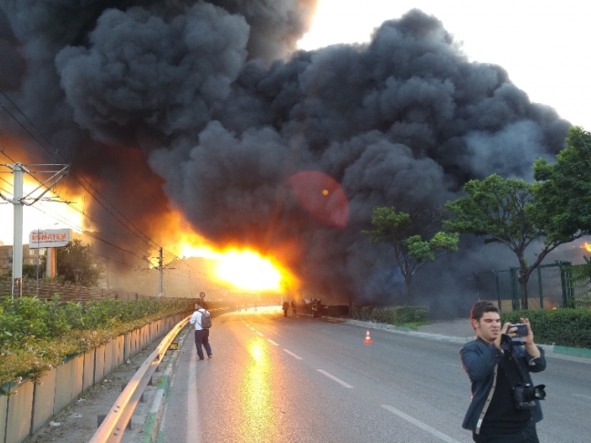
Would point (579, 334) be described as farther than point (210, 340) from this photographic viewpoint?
No

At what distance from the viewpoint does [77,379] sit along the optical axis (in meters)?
7.93

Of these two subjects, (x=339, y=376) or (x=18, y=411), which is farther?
(x=339, y=376)

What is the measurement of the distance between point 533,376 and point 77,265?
5700 centimetres

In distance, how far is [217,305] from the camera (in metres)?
65.8

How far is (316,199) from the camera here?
40.8 meters

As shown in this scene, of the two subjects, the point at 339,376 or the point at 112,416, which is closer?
the point at 112,416

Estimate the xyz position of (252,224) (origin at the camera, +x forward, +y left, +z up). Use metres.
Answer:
(44.95, 3.41, -0.25)

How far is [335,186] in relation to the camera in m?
41.3

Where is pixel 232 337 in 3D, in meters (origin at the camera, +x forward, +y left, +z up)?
(21.32, 2.37, -4.35)

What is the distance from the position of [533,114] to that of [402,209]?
42.1 ft

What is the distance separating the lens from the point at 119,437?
4.62 meters

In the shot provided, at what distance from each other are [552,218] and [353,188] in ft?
73.0

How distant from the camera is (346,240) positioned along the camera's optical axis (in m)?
39.2

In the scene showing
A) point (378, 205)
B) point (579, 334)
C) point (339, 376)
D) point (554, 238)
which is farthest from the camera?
point (378, 205)

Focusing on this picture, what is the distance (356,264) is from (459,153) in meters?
10.2

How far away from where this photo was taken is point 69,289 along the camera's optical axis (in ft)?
51.9

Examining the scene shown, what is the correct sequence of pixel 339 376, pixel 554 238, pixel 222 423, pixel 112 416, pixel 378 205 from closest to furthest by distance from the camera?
pixel 112 416, pixel 222 423, pixel 339 376, pixel 554 238, pixel 378 205

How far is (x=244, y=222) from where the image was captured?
43546mm

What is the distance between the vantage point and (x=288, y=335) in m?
21.9

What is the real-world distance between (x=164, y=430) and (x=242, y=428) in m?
0.88

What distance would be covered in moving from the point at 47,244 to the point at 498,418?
5145 centimetres

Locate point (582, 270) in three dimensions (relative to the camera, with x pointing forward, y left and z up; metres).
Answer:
(17.39, -8.80, -1.50)
